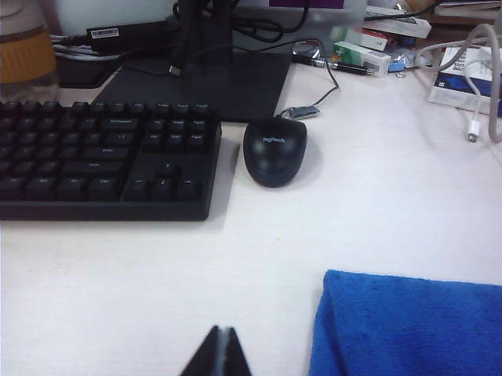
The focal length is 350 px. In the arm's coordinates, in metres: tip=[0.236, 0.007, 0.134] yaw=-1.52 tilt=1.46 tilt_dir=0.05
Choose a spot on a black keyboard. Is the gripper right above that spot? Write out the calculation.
Black keyboard: at (102, 160)
Spot straight below the gripper: below the picture
Error right in the picture ≈ -0.126 m
Error up in the picture ≈ 0.204 m
Picture right, in the arm's axes = (cos(yaw), sin(yaw)) = (cos(-1.52), sin(-1.52)) = (0.051, -0.999)
Picture up, in the arm's axes = (-sin(yaw), cos(yaw)) = (0.999, 0.051)
Move = error right × picture right + error up × picture up = -0.126 × (0.051, -0.999) + 0.204 × (0.999, 0.051) = (0.197, 0.136) m
Target = tip + move = (0.236, 0.007) + (0.197, 0.136) = (0.433, 0.143) m
Length of the move = √(0.197² + 0.136²) = 0.239 m
Lined up (within 0.02 m)? 0.239 ≥ 0.02, so no
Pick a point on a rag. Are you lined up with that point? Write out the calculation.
Rag: at (408, 325)
Spot straight below the gripper: below the picture
Error right in the picture ≈ 0.092 m
Error up in the picture ≈ 0.066 m
Picture right, in the arm's axes = (cos(yaw), sin(yaw)) = (cos(-1.52), sin(-1.52)) = (0.051, -0.999)
Picture up, in the arm's axes = (-sin(yaw), cos(yaw)) = (0.999, 0.051)
Move = error right × picture right + error up × picture up = 0.092 × (0.051, -0.999) + 0.066 × (0.999, 0.051) = (0.071, -0.089) m
Target = tip + move = (0.236, 0.007) + (0.071, -0.089) = (0.307, -0.082) m
Length of the move = √(0.071² + (-0.089)²) = 0.114 m
Lined up (within 0.02 m)? 0.114 ≥ 0.02, so no
